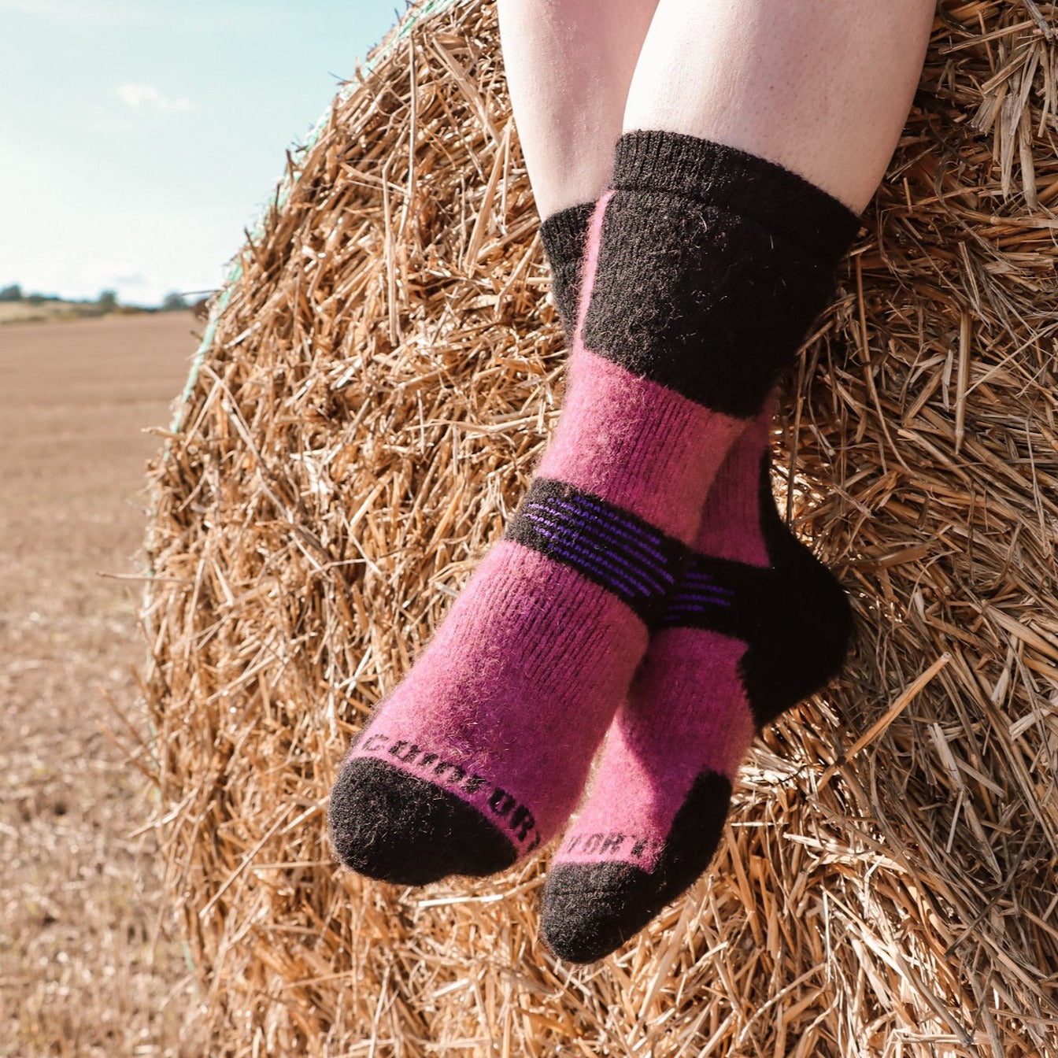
how far away is the sock at (593, 513) from the camera in this shot
A rough figure will do.
~70 cm.
Estimate the distance between the camera and the point at (612, 61). A rough figure will do.
~77 cm.
Measure how much further back the point at (453, 298) is relative to the point at (850, 13). A rough figure will do.
~30 cm.
Checking: how far is the point at (489, 224) from my camera right now? A rough figure will do.
~94 cm.
Please compute the straight-line distance between the point at (850, 13) and the sock at (593, 513). A rough figure will do.
~22 cm.
